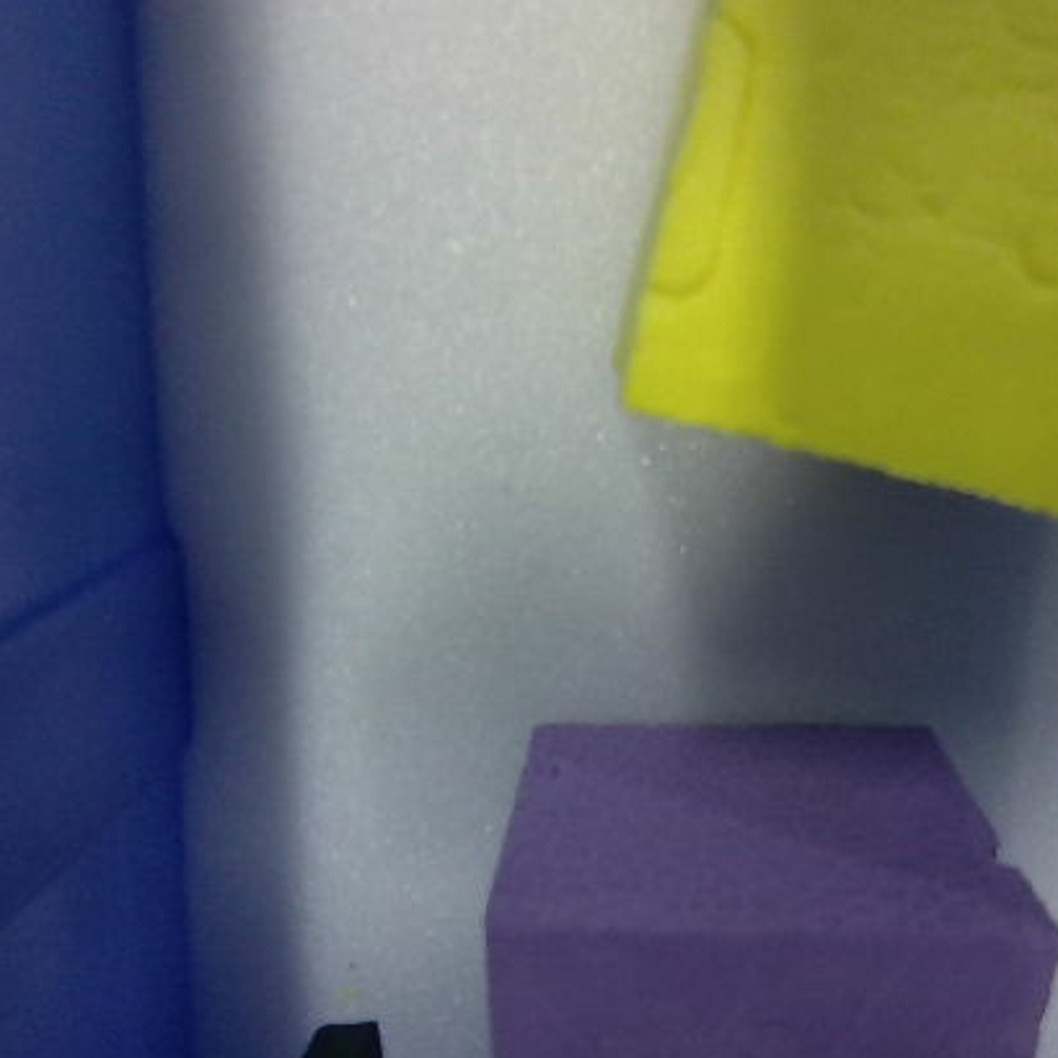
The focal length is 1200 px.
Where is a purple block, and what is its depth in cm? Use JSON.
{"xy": [766, 979], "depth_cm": 13.0}
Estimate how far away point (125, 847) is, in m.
0.17
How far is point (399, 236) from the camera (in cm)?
16.7
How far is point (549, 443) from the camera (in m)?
0.17
